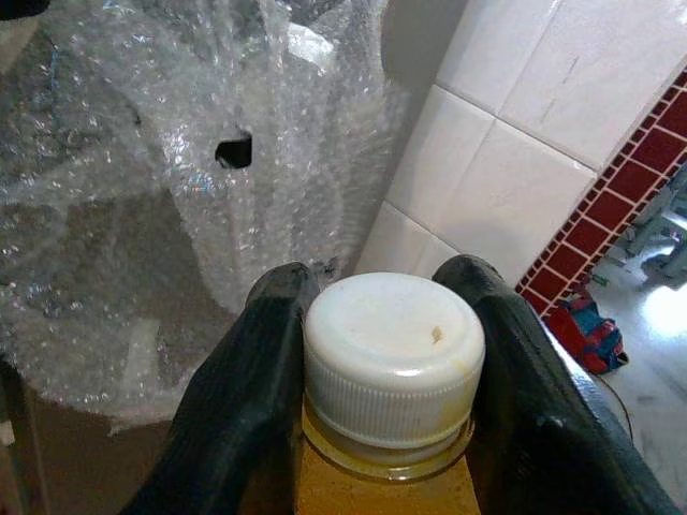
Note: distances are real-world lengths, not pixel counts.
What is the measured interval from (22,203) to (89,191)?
3.5 centimetres

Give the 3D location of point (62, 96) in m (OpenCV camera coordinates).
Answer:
(-0.144, -0.082, 0.225)

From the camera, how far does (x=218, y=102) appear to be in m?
0.240

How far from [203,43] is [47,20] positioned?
0.070 m

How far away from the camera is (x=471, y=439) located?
7.1 cm

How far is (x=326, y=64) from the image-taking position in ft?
0.996

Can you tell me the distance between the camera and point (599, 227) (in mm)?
649

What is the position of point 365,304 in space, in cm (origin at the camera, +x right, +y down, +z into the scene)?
(0.4, 0.9, 7.3)

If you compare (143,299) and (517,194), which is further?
(517,194)

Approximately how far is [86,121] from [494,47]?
2.060ft

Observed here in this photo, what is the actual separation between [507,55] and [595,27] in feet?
0.386

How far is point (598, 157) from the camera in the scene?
0.633 meters

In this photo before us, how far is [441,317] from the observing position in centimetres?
7.0

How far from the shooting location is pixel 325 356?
0.213 feet

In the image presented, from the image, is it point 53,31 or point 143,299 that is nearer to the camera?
point 53,31

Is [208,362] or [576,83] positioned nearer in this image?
[208,362]

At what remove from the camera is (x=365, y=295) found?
0.075 metres
